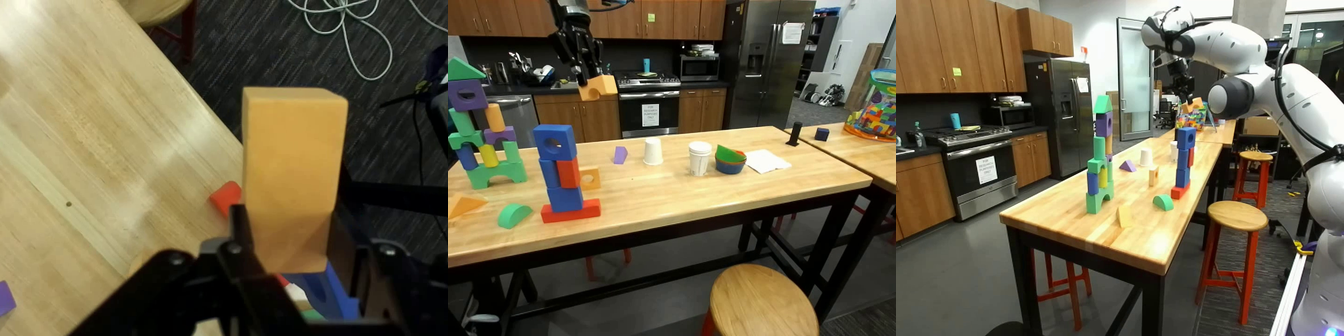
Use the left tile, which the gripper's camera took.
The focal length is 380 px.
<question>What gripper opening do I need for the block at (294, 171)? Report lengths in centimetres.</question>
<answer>4.0</answer>
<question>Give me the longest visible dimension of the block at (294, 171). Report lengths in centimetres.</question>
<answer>8.2</answer>
